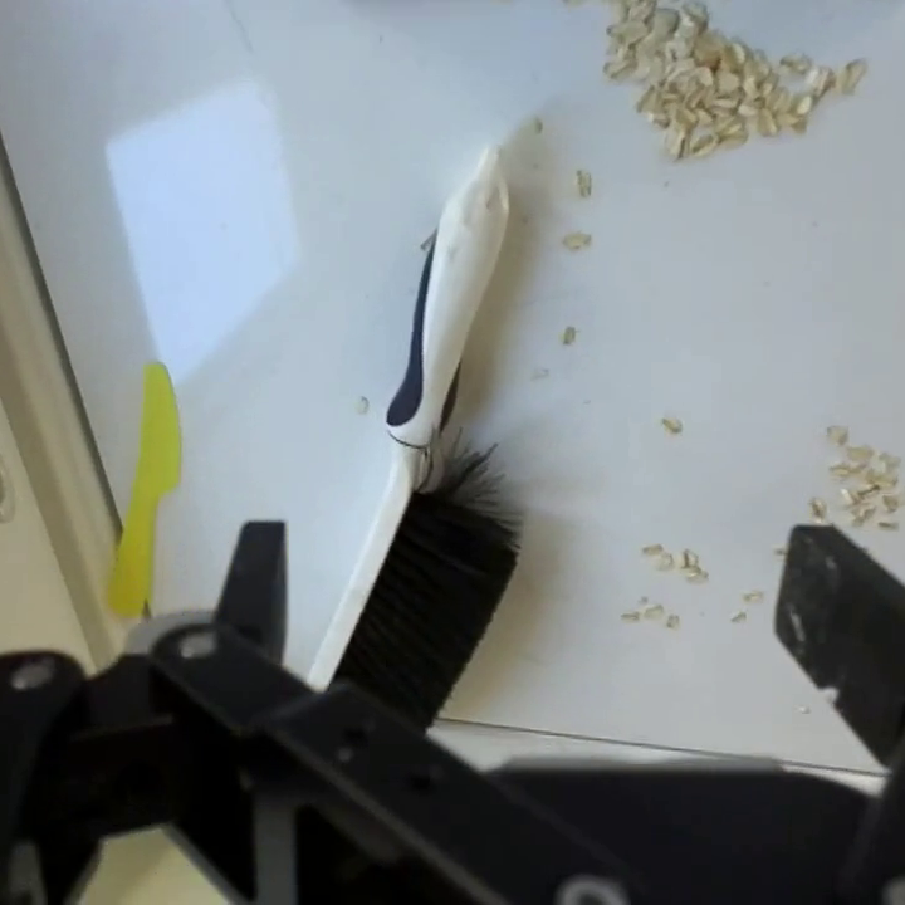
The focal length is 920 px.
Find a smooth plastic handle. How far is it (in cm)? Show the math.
Location: (464, 253)
Endpoints: (402, 444), (497, 148)
Size in the image = √((497 − 402)² + (444 − 148)²) = 311 px
Real size ≈ 12.1 cm
Depth = focal length × real size / size in the image = 920 × 12.1 / 311 = 35.8 cm
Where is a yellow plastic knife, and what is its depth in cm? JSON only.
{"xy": [156, 479], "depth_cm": 47.0}
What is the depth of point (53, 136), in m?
0.390
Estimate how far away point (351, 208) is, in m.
0.363
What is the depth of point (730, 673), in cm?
43.2
